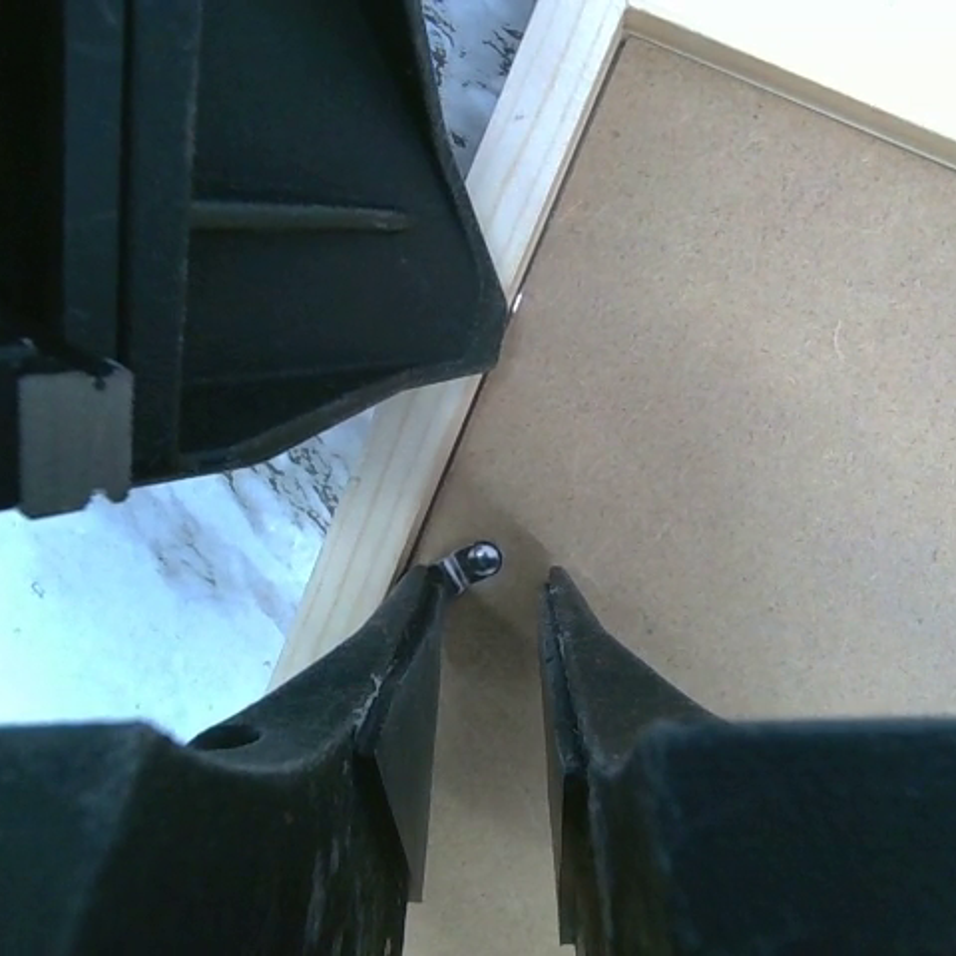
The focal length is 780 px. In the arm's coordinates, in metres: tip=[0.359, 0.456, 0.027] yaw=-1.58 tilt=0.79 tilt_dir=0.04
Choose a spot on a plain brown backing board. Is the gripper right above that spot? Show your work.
Plain brown backing board: at (819, 403)
Where the gripper would land: (503, 581)
Gap right in the picture ≈ 0.060 m
Gap up in the picture ≈ 0.035 m
Picture right, in the arm's axes = (cos(yaw), sin(yaw)) = (cos(-1.58), sin(-1.58)) = (-0.009, -1.000)
Picture up, in the arm's axes = (-sin(yaw), cos(yaw)) = (1.000, -0.009)
Move = gap right × picture right + gap up × picture up = 0.060 × (-0.009, -1.000) + 0.035 × (1.000, -0.009) = (0.034, -0.060) m
New position = tip + move = (0.359, 0.456) + (0.034, -0.060) = (0.393, 0.396) m
Length of the move = √(0.034² + (-0.060)²) = 0.069 m
Lined up (within 0.02 m)? 0.069 ≥ 0.02, so no
